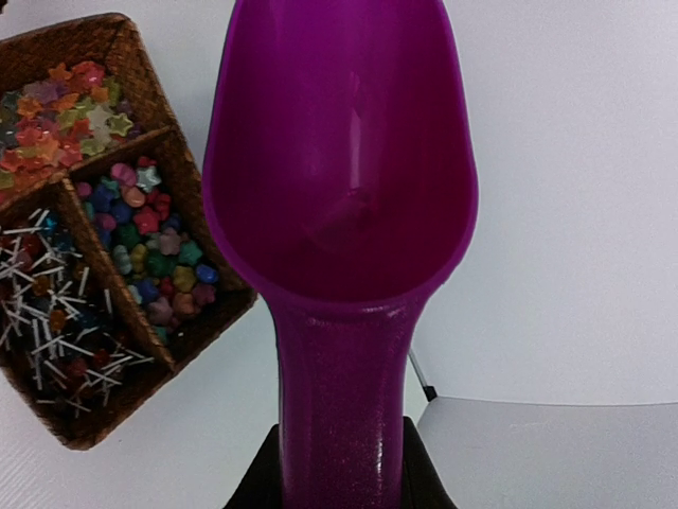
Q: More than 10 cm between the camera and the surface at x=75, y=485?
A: Yes.
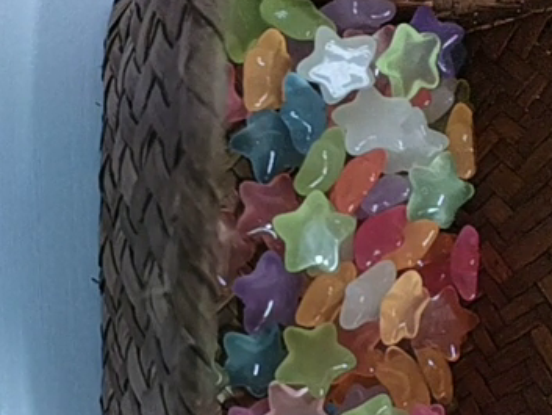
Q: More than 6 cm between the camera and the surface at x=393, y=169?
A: Yes.
